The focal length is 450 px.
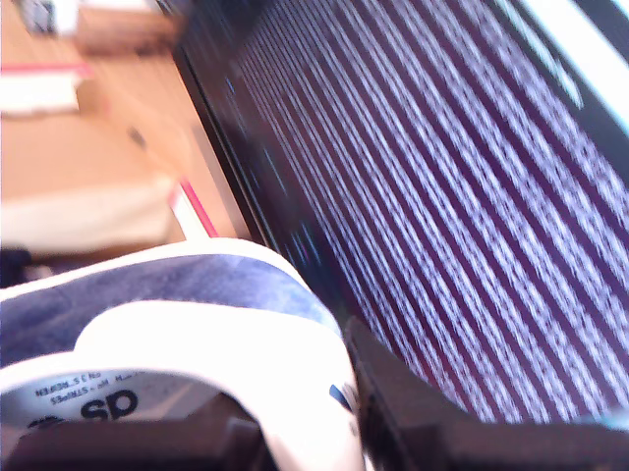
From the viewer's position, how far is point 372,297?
12.35 inches

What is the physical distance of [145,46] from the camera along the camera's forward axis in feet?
1.994

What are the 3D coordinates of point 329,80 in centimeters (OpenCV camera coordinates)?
(0.7, -11.1, 32.2)

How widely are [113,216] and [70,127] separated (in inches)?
5.73

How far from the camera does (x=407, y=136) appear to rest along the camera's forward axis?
28.1 centimetres

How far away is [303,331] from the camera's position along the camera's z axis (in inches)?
3.67

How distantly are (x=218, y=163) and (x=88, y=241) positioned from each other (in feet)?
0.448

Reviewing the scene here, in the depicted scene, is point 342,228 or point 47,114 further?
point 47,114

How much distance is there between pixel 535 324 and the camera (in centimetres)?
23.7

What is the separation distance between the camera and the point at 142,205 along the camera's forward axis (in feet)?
1.287

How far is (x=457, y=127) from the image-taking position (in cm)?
25.7

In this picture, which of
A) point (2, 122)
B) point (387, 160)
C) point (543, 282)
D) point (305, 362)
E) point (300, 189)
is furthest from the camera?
point (2, 122)

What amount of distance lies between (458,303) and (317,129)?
163 mm

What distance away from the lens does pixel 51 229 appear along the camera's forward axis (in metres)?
0.355

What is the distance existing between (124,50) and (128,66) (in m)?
0.020

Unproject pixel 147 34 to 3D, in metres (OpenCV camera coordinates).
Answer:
(-0.227, -0.266, 0.593)

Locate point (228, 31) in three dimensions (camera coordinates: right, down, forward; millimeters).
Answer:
(-83, -186, 408)

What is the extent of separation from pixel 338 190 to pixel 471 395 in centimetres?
16.1

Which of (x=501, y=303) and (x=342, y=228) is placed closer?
(x=501, y=303)

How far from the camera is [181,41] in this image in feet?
1.554

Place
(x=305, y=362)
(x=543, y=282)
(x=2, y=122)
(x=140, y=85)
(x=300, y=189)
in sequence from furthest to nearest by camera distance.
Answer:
(x=140, y=85) → (x=2, y=122) → (x=300, y=189) → (x=543, y=282) → (x=305, y=362)

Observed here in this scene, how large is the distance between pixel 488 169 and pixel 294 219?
16.7 cm

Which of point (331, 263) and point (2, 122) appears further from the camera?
point (2, 122)
